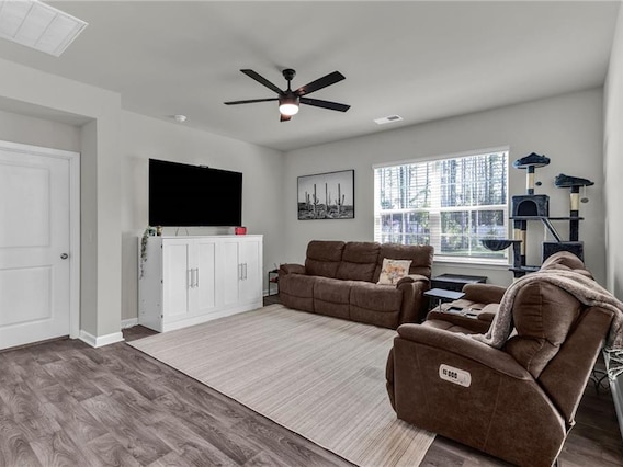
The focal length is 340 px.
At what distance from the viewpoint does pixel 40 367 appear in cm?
286

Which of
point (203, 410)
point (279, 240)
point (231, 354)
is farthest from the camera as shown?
point (279, 240)

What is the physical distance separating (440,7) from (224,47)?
1627 mm

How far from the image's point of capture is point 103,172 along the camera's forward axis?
347 centimetres

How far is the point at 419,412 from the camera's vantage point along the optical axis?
6.59 feet

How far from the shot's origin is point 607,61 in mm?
3129

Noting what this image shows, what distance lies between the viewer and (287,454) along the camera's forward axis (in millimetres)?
1841

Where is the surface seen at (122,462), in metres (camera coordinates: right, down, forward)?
(-1.01, 1.22, 1.74)

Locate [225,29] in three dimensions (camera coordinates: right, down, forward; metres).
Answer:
(-0.64, -1.52, 2.46)

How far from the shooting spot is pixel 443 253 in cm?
483

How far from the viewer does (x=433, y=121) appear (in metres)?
4.79

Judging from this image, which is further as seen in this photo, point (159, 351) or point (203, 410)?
point (159, 351)

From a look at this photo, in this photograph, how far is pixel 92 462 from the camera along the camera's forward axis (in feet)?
5.69

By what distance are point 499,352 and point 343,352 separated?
5.86ft

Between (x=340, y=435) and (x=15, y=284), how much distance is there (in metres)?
3.51

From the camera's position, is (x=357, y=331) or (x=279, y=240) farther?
(x=279, y=240)

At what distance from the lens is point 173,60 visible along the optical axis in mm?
2915

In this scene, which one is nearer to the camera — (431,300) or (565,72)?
(565,72)

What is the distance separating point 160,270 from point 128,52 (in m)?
2.31

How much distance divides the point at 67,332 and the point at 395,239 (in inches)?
177

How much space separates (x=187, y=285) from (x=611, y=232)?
4.30 m

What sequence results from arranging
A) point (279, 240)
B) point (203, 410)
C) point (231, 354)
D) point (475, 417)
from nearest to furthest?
point (475, 417)
point (203, 410)
point (231, 354)
point (279, 240)

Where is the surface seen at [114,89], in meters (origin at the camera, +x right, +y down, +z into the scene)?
(-2.10, -1.54, 3.48)
